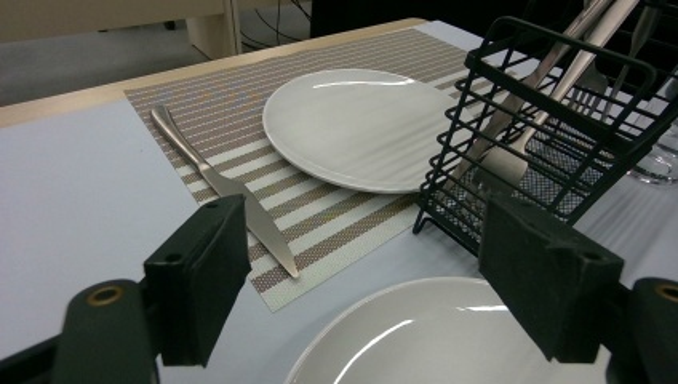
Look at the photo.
How far does pixel <119, 29> lie from the point of view of this shot?
Close to 219.1 centimeters.

Give an estimate of the distance between pixel <277, 141> and pixel <157, 127>.
My estimate is 11.9 centimeters.

Please tell me the depth of pixel <157, 127> as seen from the camera.
Roughly 31.6 centimeters.

What's the distance from my viewpoint to pixel <277, 141>?
Roughly 28.9 centimeters from the viewpoint.

